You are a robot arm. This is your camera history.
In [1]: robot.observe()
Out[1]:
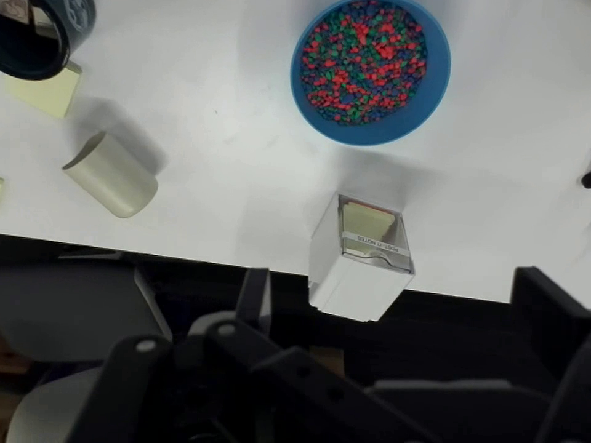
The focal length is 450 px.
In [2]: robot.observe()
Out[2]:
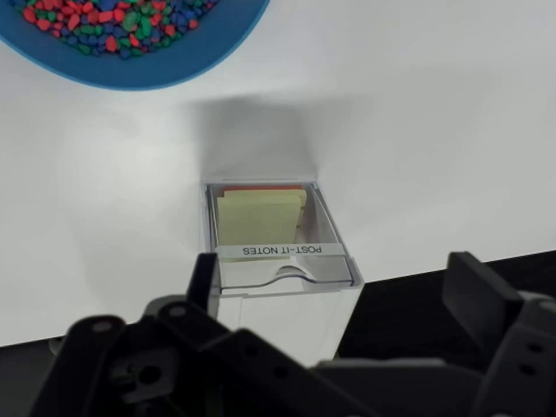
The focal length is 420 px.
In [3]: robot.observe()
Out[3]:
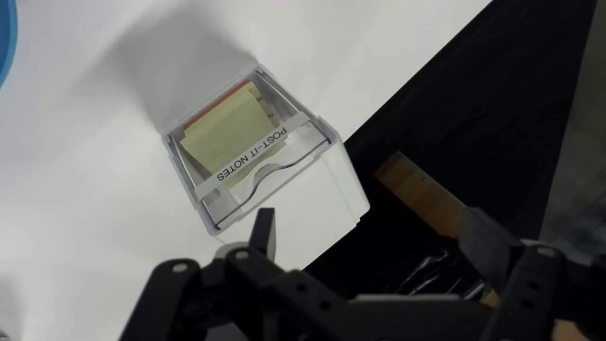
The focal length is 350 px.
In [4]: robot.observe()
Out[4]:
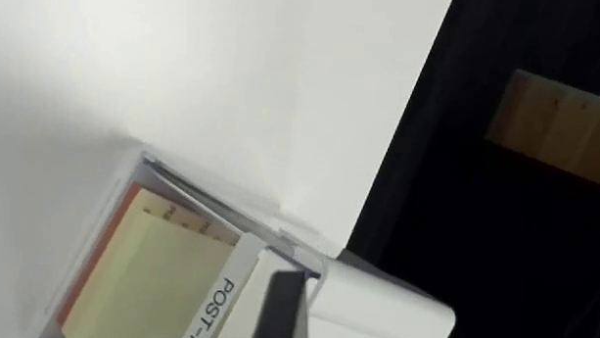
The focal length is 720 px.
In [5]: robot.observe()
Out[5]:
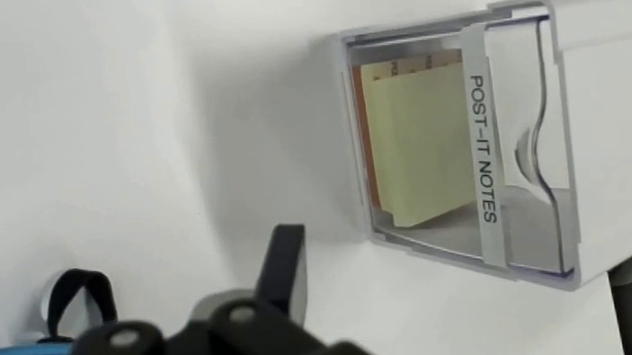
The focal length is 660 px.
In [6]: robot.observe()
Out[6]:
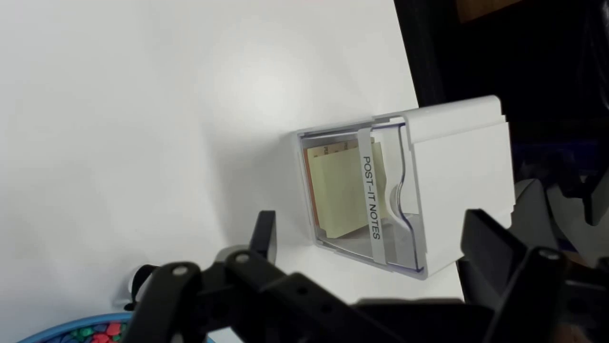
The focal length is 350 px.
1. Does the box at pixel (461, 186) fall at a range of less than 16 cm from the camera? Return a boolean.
false
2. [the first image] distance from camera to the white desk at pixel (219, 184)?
68.7 cm
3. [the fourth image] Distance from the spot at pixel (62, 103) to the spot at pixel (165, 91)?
5.1 cm
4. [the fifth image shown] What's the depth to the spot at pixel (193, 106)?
29.9 cm
